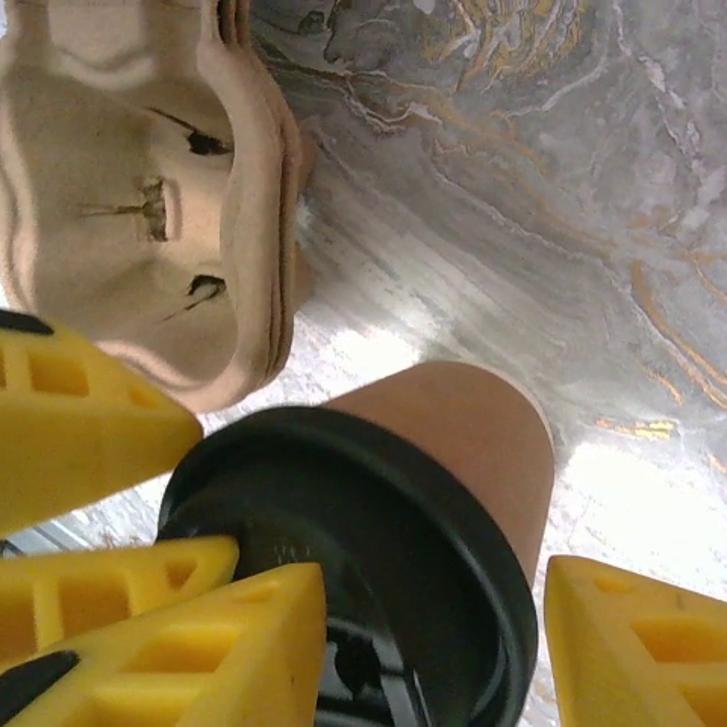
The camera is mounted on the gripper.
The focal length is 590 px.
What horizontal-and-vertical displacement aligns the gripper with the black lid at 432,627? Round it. Roughly 0.00 m left and 0.01 m down.
